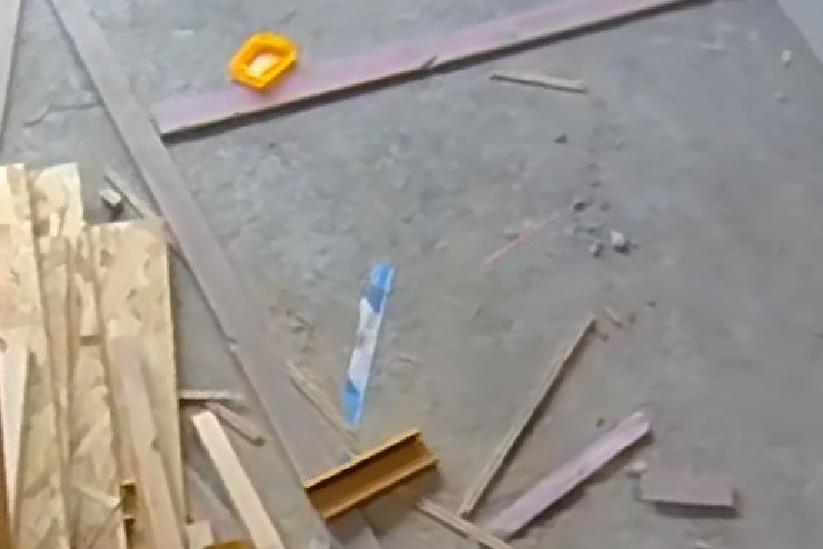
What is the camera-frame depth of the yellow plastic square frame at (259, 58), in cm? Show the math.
Opposite edges: (285, 35), (243, 86)
True span across the line of sight ≈ 10.3 cm
Span in pixels = sqrt((285 - 243)^2 + (86 - 35)^2) = 66 px
Focal length ≈ 1130 px
Distance = focal length * true span / span in pixels = 1130 * 10.3 / 66 = 176.3 cm
